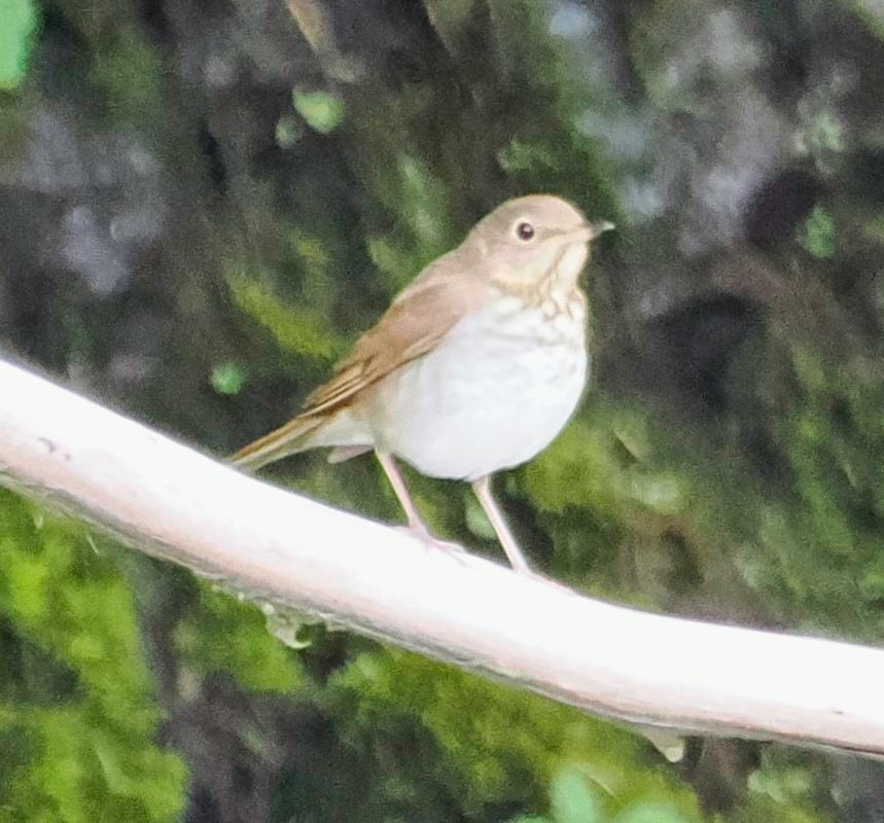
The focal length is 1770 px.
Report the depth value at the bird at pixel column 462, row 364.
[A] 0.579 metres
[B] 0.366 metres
[A] 0.579 metres
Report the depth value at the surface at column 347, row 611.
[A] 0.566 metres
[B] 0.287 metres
[A] 0.566 metres
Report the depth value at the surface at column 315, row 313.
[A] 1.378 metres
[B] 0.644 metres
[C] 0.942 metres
[B] 0.644 metres
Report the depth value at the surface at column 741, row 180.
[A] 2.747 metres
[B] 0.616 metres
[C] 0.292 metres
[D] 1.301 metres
[B] 0.616 metres
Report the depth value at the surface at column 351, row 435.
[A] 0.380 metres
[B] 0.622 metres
[B] 0.622 metres
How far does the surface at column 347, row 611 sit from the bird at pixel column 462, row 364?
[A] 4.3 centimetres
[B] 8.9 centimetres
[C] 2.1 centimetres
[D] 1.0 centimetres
[B] 8.9 centimetres
